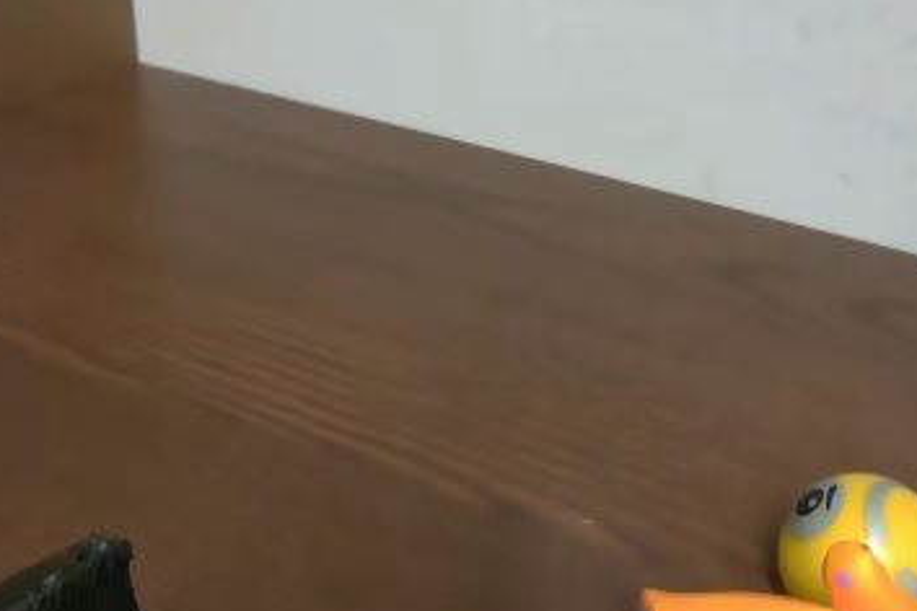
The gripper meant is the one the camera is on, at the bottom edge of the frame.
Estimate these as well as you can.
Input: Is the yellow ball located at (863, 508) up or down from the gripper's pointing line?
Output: down
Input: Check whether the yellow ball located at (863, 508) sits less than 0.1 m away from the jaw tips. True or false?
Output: false
